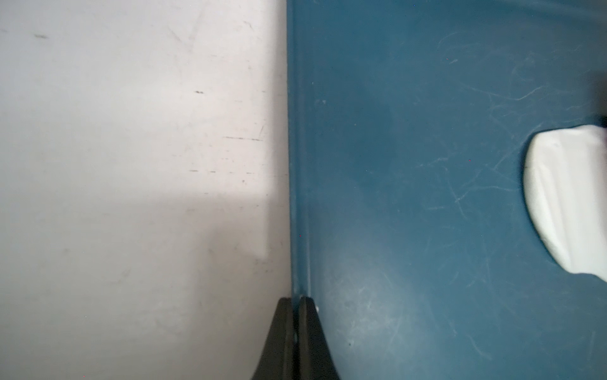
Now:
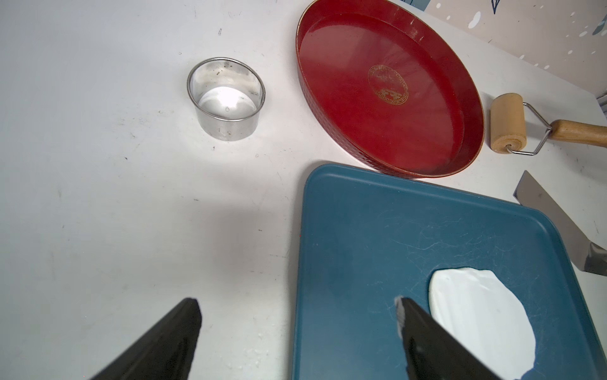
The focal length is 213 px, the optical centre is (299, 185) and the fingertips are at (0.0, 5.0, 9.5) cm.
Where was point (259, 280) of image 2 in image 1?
[213, 182]
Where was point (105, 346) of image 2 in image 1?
out of view
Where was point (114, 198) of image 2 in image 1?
out of view
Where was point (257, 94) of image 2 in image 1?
out of view
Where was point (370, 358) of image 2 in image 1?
[429, 279]
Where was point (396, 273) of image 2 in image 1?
[471, 142]
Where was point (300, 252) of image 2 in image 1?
[288, 120]
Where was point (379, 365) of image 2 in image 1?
[442, 287]
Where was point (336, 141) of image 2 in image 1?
out of view
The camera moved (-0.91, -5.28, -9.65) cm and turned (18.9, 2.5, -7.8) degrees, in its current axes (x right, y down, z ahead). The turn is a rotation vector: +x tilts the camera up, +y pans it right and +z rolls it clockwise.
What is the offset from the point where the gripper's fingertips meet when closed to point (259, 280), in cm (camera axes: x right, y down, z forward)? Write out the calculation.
Same point in image 1: (213, 182)
Lens distortion: small
Without the rotation = (213, 182) rotated by (-18.9, -2.5, 7.8) degrees = (194, 242)
Parallax in x = 194 − 259 = -65 px
Pixels from centre = 194 − 299 = -105 px
Depth = (focal length × move right − pixels from centre × move ahead) ÷ parallax = (213 × (-0.91) − (-105) × (-9.65)) ÷ (-65) = (-193.83 − 1013.25) ÷ (-65) = -1207.08 ÷ (-65) = 18.6 cm
Right of the camera ≈ -3.5 cm
Down from the camera ≈ 7.7 cm
Offset = (right, down, depth) − fingertips = (-3.5, 7.7, 18.6) − (0.0, 5.0, 9.5) = (-3.5, 2.7, 9.1) cm
Between the fingers? no
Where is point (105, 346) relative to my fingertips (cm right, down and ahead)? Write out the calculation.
Same point in image 1: out of view, so can't triangulate
Estimated depth ≈ 14.8 cm
Right of the camera ≈ -13.5 cm
Down from the camera ≈ 10.5 cm
Offset = (right, down, depth) − fingertips = (-13.5, 10.5, 14.8) − (0.0, 5.0, 9.5) = (-13.5, 5.5, 5.3) cm
Between the fingers? no
